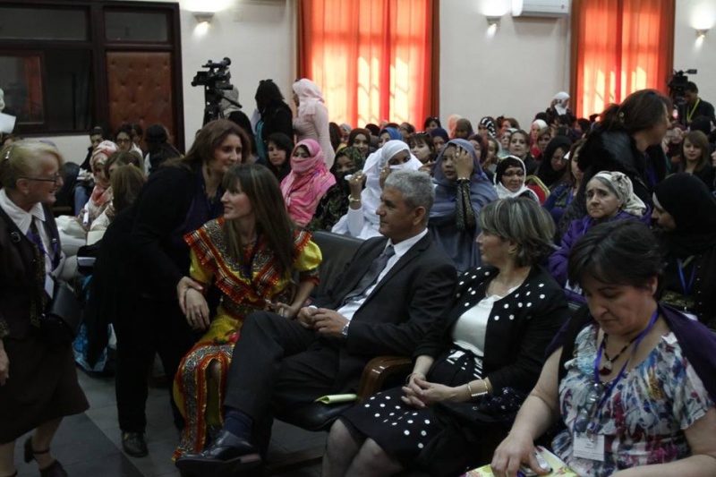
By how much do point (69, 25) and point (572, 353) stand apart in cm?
821

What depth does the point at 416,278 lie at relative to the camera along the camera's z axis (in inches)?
111

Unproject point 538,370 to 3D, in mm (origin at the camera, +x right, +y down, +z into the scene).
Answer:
(517, 380, 2322)

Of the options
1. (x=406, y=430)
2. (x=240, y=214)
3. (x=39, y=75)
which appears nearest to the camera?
(x=406, y=430)

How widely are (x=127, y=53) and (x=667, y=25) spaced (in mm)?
8227

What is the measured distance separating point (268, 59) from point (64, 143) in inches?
103

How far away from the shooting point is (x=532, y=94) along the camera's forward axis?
39.1ft

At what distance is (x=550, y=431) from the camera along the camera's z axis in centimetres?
208

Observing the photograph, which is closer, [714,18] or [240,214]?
[240,214]

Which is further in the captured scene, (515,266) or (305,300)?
(305,300)

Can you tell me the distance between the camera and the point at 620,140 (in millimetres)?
3471

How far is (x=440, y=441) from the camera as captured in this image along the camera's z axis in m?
2.21

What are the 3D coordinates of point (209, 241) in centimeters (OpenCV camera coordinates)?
(-56, 1, 304)

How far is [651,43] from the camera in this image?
41.3 feet

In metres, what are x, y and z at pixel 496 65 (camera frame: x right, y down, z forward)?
(1.97, -2.46, 11.52)

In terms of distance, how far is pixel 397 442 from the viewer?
7.52 ft

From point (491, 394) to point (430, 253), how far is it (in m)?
0.70

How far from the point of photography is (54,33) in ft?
28.8

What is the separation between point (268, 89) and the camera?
690 cm

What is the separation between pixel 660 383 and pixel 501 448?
1.31ft

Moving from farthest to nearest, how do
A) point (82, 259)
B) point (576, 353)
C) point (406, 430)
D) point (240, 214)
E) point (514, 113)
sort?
point (514, 113)
point (82, 259)
point (240, 214)
point (406, 430)
point (576, 353)

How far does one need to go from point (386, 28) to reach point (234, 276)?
8.19 metres
